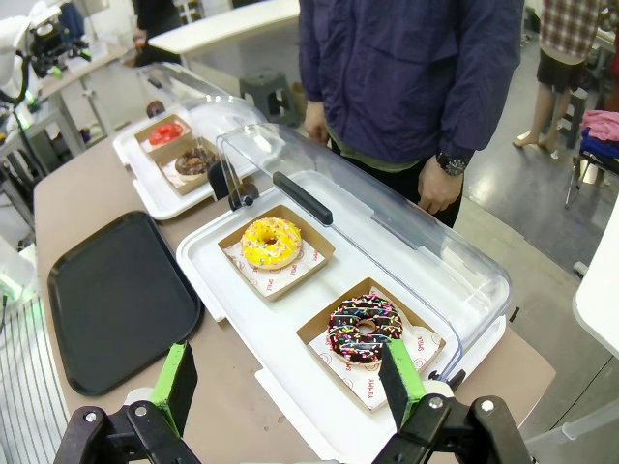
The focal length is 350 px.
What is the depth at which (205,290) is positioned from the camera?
0.504 meters

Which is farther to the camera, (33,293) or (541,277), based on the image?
(541,277)

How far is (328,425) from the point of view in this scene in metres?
0.373

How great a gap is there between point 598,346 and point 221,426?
1.575 metres

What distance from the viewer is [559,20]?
4.307 ft

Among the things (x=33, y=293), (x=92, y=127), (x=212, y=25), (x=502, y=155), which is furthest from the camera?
(x=92, y=127)

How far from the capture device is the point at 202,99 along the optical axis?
59.4cm

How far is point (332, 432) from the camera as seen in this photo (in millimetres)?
366

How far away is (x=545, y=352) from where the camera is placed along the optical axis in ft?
3.828

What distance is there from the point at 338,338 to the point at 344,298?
0.065 meters

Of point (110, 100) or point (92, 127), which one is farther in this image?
point (110, 100)

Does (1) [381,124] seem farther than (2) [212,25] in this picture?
No

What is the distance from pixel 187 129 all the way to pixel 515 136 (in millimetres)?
2305

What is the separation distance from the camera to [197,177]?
69.1 centimetres

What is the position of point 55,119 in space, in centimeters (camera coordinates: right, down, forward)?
(-156.8, -73.7, 166.6)

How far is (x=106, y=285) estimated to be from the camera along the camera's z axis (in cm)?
56.0

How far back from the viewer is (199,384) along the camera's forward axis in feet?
1.406

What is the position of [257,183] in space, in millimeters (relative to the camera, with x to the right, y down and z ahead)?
(-95, -101, 626)

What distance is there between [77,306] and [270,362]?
0.389 m

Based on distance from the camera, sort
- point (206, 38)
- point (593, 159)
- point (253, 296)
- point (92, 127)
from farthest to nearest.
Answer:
point (92, 127)
point (206, 38)
point (593, 159)
point (253, 296)

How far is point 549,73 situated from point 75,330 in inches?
98.77

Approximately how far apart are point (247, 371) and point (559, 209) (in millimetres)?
2000

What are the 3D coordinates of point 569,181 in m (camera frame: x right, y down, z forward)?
(1.679, -0.374, 1.812)
